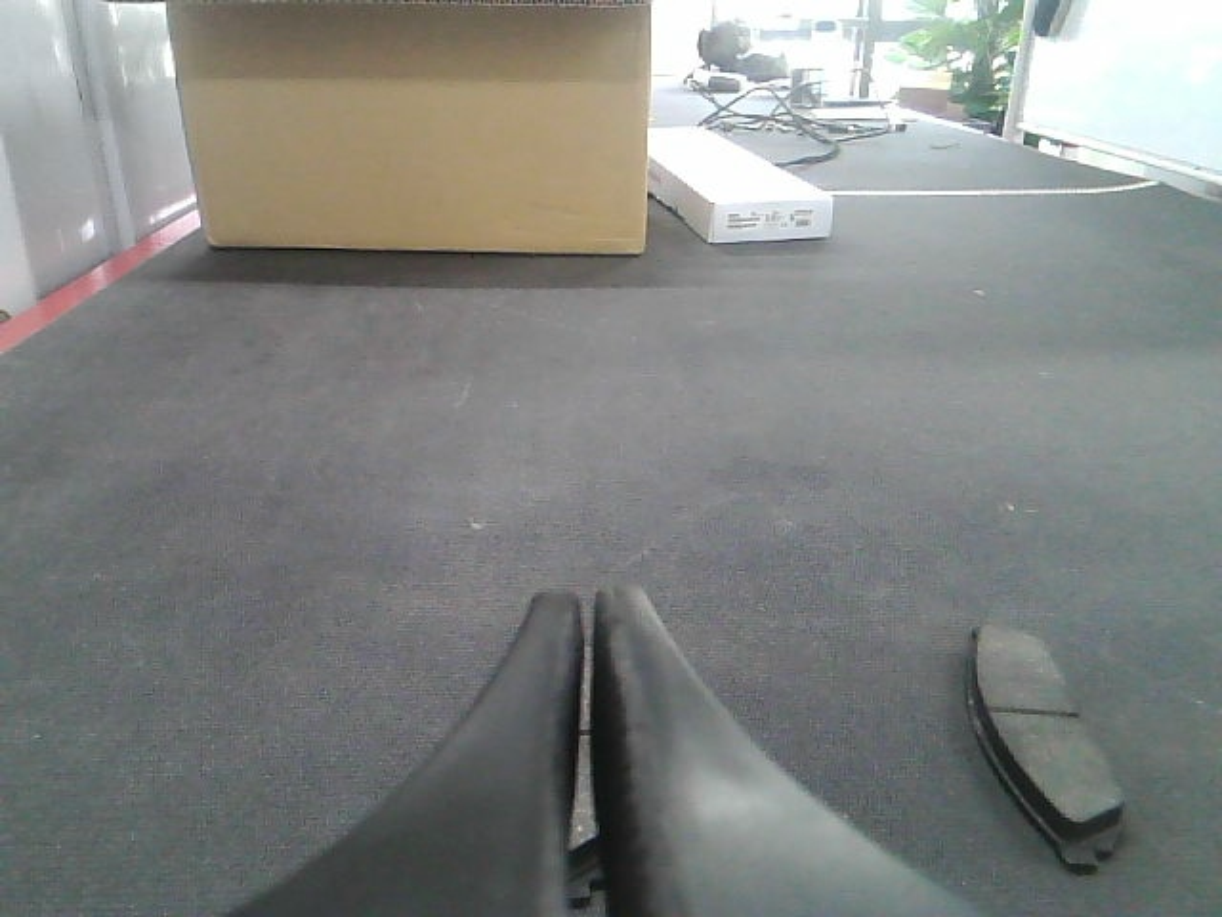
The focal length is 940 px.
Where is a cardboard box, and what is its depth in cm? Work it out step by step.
Location: (354, 125)
Endpoints: (186, 127), (646, 127)
Size in pixels = 646 - 186 = 460 px
True size ≈ 44.8 cm
Depth = focal length × true size / size in pixels = 940 × 44.8 / 460 = 91.5 cm
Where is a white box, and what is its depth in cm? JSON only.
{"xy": [728, 191], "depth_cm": 105.6}
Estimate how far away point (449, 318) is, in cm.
79.0
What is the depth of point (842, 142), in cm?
175.6
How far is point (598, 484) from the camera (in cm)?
51.7
